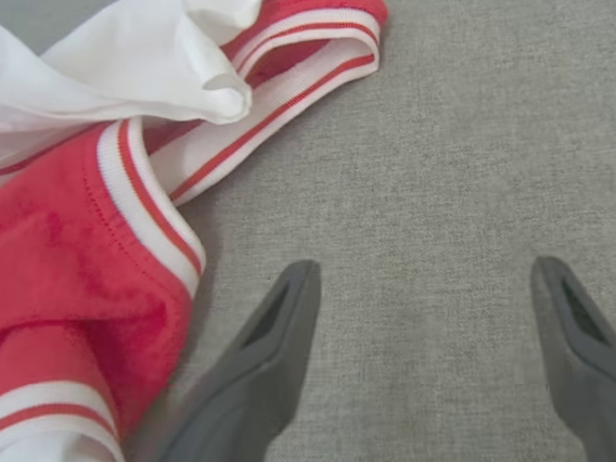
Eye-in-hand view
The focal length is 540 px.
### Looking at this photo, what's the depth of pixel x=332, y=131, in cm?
22

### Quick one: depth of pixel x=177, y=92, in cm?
19

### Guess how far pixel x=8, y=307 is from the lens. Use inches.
7

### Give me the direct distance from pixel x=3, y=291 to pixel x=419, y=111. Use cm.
15

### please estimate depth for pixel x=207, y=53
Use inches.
8

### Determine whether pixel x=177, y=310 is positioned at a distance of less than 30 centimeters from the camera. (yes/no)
yes

